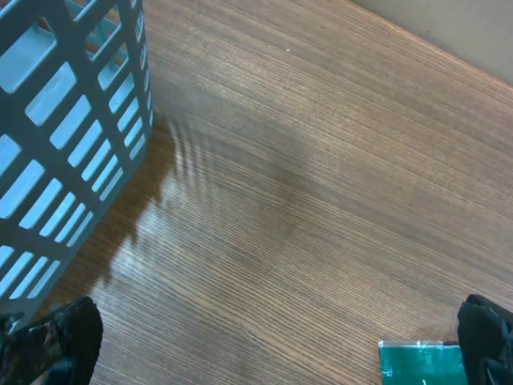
[request] How far left/right, up/down and in/out from the fingertips is the grey plastic lattice basket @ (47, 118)?
[reply] Expressed in the hand's own frame, the displacement to the grey plastic lattice basket is 9.8 centimeters left, 3.7 centimeters up and 7.3 centimeters forward.
